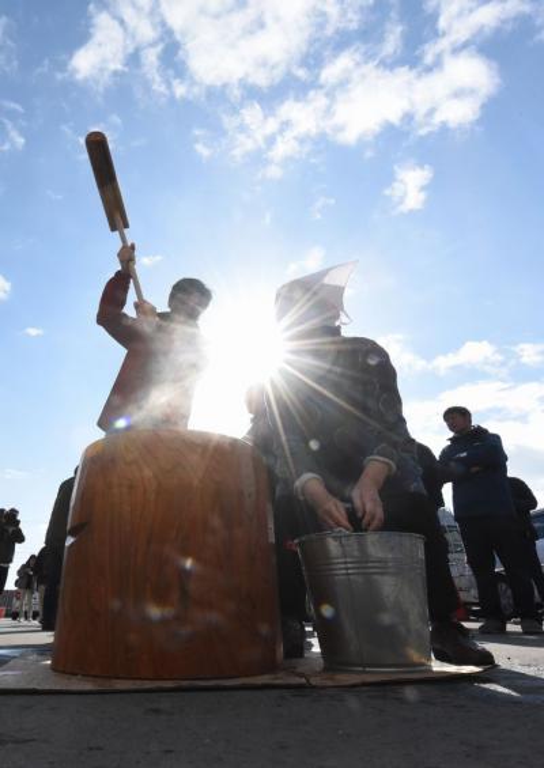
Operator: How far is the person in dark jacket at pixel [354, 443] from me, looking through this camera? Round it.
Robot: About 246 cm.
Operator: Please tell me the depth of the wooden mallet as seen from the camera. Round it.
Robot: About 329 cm.
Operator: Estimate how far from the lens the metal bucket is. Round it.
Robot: About 204 cm.
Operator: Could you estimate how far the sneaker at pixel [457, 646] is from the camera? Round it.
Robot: About 231 cm.
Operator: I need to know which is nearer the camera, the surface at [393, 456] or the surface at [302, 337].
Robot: The surface at [393, 456].
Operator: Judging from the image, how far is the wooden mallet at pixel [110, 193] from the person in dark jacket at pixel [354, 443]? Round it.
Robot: About 150 cm.
